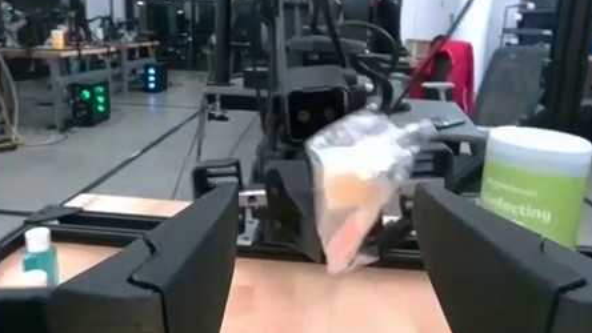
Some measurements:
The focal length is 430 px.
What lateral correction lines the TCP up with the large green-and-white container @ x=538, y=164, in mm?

Right: 260 millimetres

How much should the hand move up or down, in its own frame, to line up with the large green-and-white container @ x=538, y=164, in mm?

Down: 144 millimetres

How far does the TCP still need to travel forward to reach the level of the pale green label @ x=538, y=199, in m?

Roughly 0.313 metres

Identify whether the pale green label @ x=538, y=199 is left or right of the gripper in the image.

Right

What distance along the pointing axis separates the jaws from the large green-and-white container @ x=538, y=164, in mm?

Roughly 322 millimetres

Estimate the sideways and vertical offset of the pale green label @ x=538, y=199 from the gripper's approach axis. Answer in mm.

Right: 263 millimetres; down: 181 millimetres

